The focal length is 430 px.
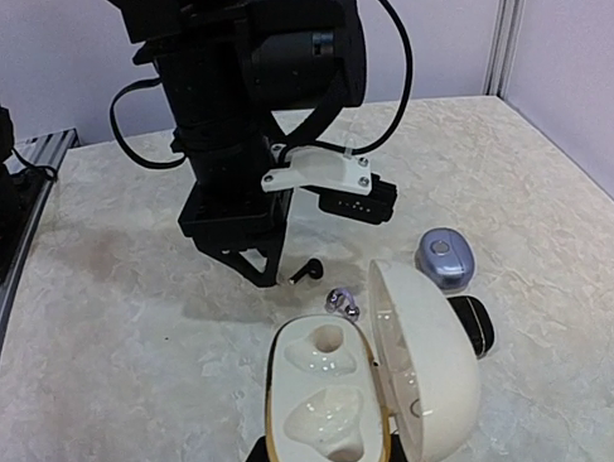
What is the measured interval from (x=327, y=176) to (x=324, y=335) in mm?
194

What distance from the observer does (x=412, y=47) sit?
2.107ft

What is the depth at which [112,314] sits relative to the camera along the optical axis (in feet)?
1.14

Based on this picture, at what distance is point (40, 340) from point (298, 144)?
0.28 m

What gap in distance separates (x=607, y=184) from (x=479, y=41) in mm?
332

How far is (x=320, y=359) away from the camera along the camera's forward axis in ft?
0.29

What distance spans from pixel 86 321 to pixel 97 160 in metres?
0.28

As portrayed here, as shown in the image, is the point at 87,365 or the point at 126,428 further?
the point at 87,365

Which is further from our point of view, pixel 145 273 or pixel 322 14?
pixel 145 273

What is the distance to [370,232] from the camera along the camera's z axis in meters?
0.42

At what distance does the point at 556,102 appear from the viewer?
1.856 feet

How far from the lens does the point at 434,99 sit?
25.75 inches

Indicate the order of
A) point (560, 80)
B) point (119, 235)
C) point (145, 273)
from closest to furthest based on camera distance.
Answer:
point (145, 273)
point (119, 235)
point (560, 80)

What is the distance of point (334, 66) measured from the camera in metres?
0.21

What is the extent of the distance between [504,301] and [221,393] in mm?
251

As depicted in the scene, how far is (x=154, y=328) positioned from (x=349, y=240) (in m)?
0.20

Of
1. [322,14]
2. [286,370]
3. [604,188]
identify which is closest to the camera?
[286,370]

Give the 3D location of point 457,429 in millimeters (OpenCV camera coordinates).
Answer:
(24, 33, 63)

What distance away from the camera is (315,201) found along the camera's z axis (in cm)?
45.9

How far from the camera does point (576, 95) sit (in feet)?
1.70

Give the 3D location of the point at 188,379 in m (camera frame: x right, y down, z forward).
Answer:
(-0.090, 0.112, 0.305)

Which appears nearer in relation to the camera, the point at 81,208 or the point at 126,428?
the point at 126,428

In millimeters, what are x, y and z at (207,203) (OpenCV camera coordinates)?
(-68, -18, 288)
